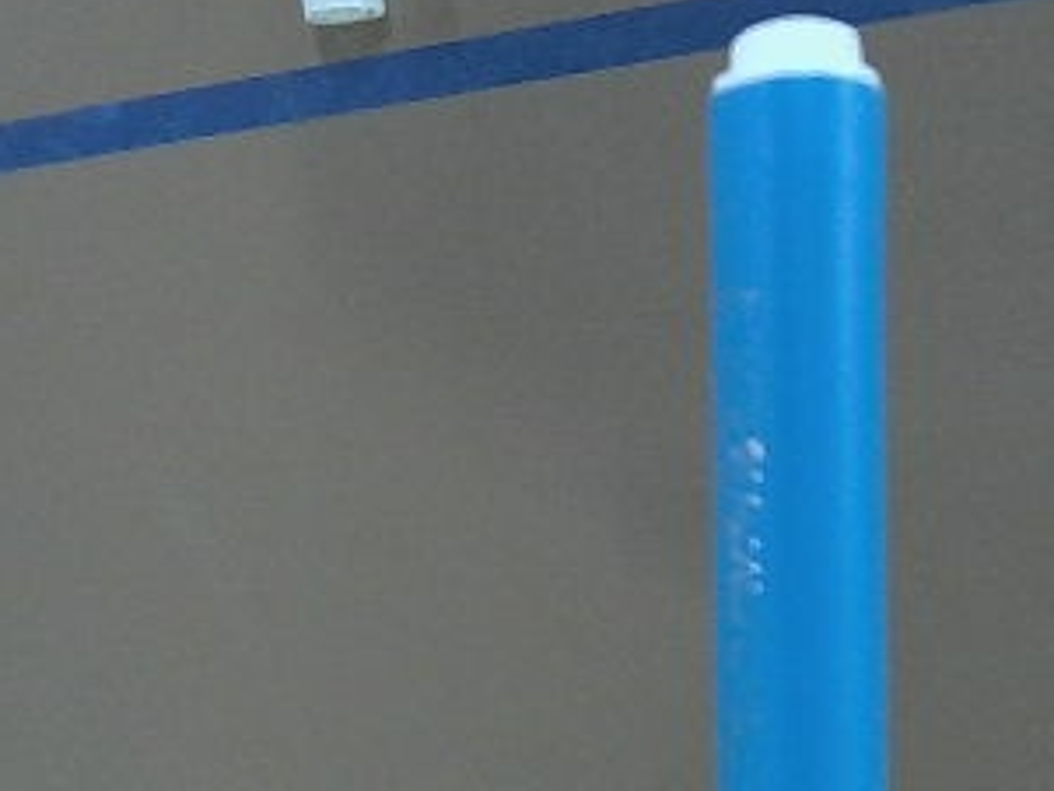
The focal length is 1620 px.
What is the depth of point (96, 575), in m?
0.339
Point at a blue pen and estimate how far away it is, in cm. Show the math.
Position in the image: (796, 106)
Endpoints: (718, 656), (882, 655)
Span in pixels = sqrt((882 - 718)^2 + (656 - 655)^2) = 164 px
Physical span: about 1.3 cm
Distance = focal length * physical span / span in pixels = 1620 * 1.3 / 164 = 12.8 cm
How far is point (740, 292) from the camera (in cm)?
12.9
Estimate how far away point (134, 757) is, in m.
0.340
